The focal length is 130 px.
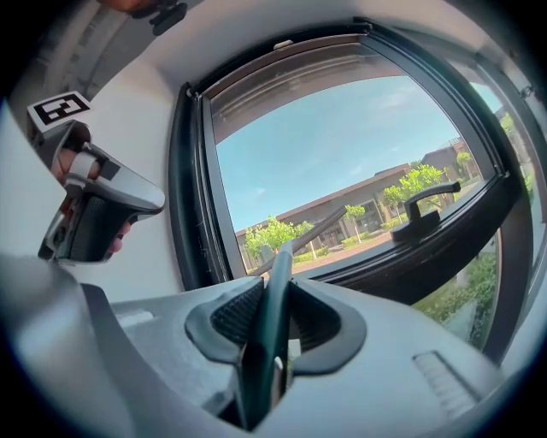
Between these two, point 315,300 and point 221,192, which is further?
point 221,192

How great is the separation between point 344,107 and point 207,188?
46.8cm

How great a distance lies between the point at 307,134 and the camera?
1.101 ft

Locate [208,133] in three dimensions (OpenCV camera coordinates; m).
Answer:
(-0.222, -0.276, 0.344)

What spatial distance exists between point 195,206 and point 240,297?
0.873ft

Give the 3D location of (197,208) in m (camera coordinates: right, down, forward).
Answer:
(-0.179, -0.023, 0.263)

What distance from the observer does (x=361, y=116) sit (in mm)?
297

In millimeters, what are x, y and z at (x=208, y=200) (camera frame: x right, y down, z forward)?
(-158, -42, 278)

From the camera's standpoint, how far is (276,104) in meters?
0.36

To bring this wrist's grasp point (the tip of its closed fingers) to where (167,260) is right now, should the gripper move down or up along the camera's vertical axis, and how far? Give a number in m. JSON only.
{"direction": "down", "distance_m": 0.036}

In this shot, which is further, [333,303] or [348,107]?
[348,107]

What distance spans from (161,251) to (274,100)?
21.99 inches

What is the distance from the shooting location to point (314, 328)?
0.216 ft

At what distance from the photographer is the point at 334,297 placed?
0.06m

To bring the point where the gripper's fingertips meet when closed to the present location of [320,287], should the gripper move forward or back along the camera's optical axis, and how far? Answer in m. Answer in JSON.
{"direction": "back", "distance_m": 0.029}

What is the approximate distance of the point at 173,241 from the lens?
23.8 centimetres

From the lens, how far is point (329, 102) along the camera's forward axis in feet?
1.03

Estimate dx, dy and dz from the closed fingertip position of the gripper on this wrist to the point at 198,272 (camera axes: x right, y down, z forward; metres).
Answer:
(-0.157, 0.059, 0.129)

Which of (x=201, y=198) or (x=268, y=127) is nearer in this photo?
(x=201, y=198)

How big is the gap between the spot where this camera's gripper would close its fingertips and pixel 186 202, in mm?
270

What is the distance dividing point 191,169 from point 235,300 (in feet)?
1.08

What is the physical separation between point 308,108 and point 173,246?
1.750 ft

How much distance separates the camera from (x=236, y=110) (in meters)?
0.40

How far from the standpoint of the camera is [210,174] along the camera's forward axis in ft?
1.00

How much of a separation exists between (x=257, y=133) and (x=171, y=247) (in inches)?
16.04

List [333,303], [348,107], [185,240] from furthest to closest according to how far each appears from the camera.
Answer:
[348,107] > [185,240] > [333,303]

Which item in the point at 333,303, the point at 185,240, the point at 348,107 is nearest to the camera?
the point at 333,303
